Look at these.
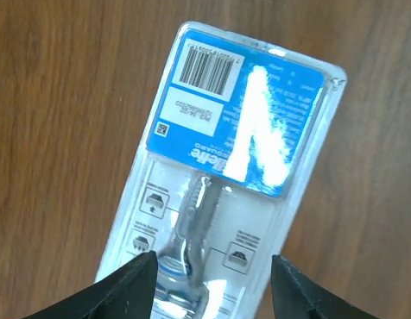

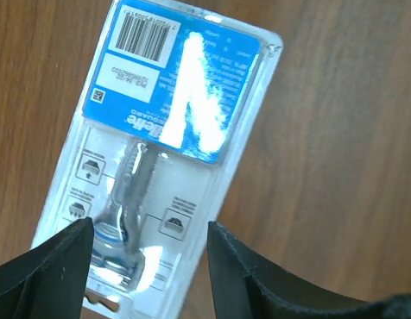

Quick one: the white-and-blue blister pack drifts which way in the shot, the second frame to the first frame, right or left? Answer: right
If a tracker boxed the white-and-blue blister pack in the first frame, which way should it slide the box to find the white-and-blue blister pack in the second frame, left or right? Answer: left
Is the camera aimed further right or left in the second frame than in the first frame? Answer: right
